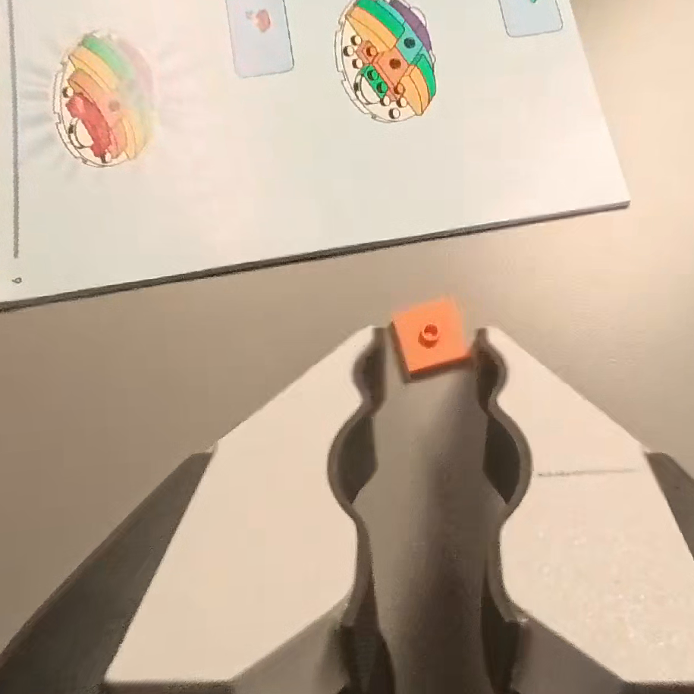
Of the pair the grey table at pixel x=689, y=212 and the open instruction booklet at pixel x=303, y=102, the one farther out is the open instruction booklet.
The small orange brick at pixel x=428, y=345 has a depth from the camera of 15.1 centimetres.
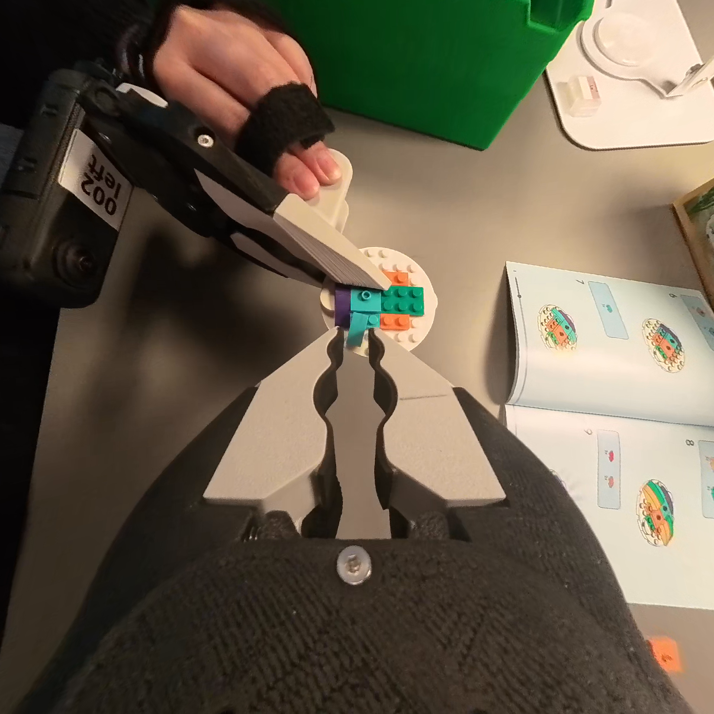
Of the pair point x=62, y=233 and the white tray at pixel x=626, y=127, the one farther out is the white tray at pixel x=626, y=127.
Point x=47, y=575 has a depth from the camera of 18.7 centimetres.
